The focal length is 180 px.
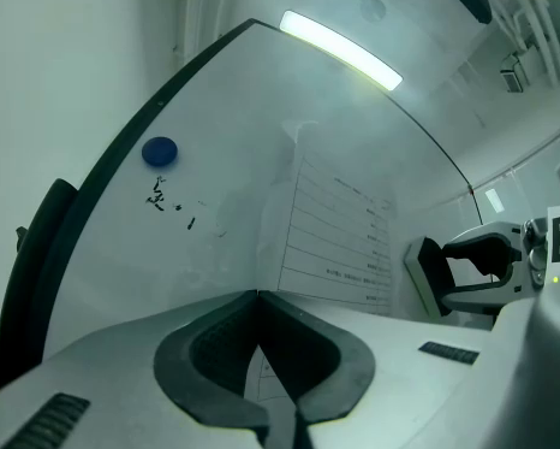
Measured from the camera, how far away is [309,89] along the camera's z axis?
253 millimetres

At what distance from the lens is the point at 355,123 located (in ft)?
0.900

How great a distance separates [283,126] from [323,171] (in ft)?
0.231

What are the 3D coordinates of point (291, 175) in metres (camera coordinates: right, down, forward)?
(0.012, -0.048, 0.175)

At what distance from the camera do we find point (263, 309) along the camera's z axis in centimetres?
9.9

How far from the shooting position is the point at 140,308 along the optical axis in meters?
0.096

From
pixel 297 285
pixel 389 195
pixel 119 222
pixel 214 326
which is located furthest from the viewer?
pixel 389 195

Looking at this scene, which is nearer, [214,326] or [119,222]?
[214,326]

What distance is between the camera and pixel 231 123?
16.5 centimetres

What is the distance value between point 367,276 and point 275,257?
10.4 centimetres

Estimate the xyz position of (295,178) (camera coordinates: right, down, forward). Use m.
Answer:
(0.015, -0.044, 0.175)

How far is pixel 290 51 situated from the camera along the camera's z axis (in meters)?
0.289

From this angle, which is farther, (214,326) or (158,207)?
(158,207)

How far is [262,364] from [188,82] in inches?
11.51

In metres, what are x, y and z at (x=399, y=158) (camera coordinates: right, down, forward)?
(0.233, -0.121, 0.311)

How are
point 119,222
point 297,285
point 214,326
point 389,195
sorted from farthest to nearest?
point 389,195 → point 297,285 → point 119,222 → point 214,326

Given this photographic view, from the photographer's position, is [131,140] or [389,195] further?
[389,195]

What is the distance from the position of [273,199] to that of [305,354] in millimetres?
117

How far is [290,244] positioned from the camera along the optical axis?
15.4 cm

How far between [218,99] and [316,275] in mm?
209

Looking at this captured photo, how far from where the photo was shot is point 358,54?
882mm

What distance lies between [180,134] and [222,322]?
156mm

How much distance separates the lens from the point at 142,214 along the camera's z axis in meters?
0.111
